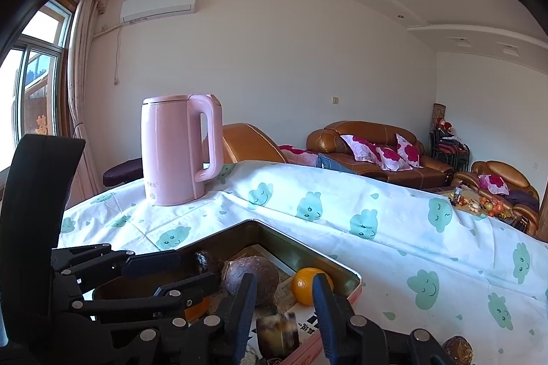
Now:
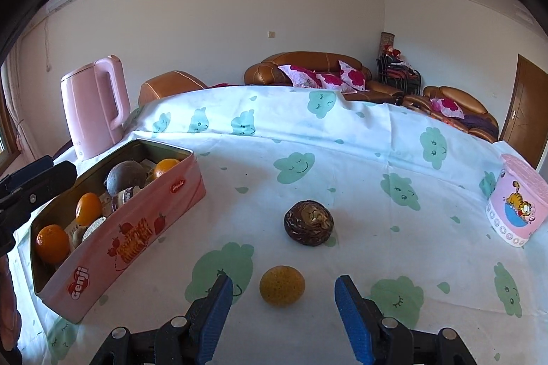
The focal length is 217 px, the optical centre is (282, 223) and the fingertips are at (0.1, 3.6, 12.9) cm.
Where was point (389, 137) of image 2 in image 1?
[492, 257]
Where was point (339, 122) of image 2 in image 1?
[456, 239]
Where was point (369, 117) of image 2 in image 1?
[478, 235]
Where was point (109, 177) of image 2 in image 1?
[231, 272]
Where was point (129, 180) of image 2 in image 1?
[267, 289]
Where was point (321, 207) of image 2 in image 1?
[467, 344]
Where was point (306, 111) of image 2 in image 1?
[427, 222]
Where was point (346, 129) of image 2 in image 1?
[462, 247]
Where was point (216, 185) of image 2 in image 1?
[364, 307]
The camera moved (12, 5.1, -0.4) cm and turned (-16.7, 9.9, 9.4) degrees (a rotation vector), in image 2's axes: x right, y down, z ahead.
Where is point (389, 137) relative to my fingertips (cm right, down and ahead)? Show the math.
In image 1: (492, 257)
Lens distortion: too large to triangulate
Depth ≈ 24.9 cm
Right of the camera ≈ 14.3 cm
Down from the camera ≈ -11.5 cm
From the fingertips = (right, down, depth) − fingertips = (14.3, -11.5, 24.9) − (0.1, 3.6, 12.9) = (14.2, -15.1, 12.0) cm
If I closed now, would that point be between the fingertips? no
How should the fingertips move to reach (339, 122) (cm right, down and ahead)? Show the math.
In image 1: (456, 239)
Lens distortion: too large to triangulate
Depth ≈ 26.9 cm
Right of the camera ≈ 7.8 cm
Down from the camera ≈ -14.0 cm
From the fingertips = (right, down, depth) − fingertips = (7.8, -14.0, 26.9) − (0.1, 3.6, 12.9) = (7.7, -17.6, 14.0) cm
If I closed now, would that point be between the fingertips? no
